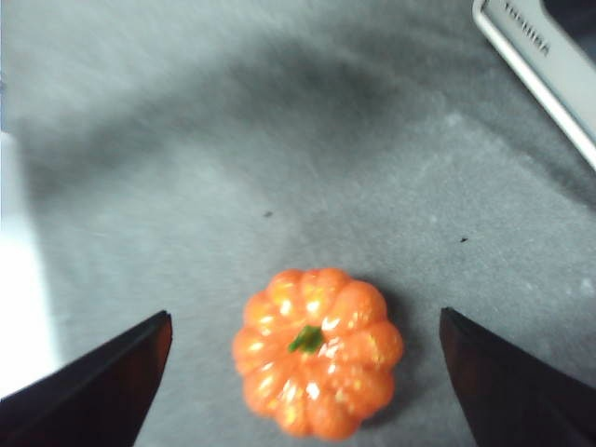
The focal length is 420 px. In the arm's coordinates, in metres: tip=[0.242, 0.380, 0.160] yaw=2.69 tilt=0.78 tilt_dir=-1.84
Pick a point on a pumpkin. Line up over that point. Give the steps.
Pumpkin: pixel (318, 364)
Spot straight below the gripper: (335, 350)
Gap right in the image ~ -0.007 m
Gap up in the image ~ -0.006 m
Image right, in the arm's axes = (cos(yaw), sin(yaw)) = (cos(2.69), sin(2.69)) = (-0.900, 0.436)
Image up, in the arm's axes = (-sin(yaw), cos(yaw)) = (-0.436, -0.900)
Move = gap right * image right + gap up * image up = -0.007 * (-0.900, 0.436) + (-0.006) * (-0.436, -0.900) = (0.009, 0.002) m
New position = tip + move = (0.242, 0.380) + (0.009, 0.002) = (0.251, 0.382) m
Length of the move = sqrt(0.009**2 + 0.002**2) = 0.009 m
Already lined up (within 0.02 m)? 0.009 < 0.02, so yes
